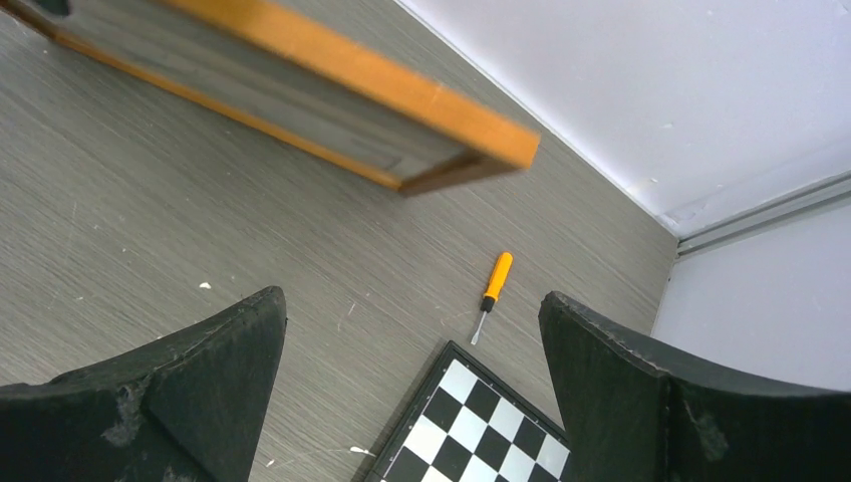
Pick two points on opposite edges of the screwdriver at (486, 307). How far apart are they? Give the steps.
True size ≈ 13.1 cm
Opposite edges: (473, 344), (507, 252)
Apparent size = √((507 − 473)² + (344 − 252)²) = 98 px
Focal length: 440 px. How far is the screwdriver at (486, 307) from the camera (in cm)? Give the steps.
Depth = focal length × true size ÷ apparent size = 440 × 13.1 ÷ 98 = 58.8 cm
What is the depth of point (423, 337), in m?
0.507
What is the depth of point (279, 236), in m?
0.483
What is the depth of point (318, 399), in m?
0.443
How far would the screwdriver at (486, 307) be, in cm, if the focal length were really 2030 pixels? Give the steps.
Depth = focal length × true size ÷ apparent size = 2030 × 13.1 ÷ 98 = 271.4 cm
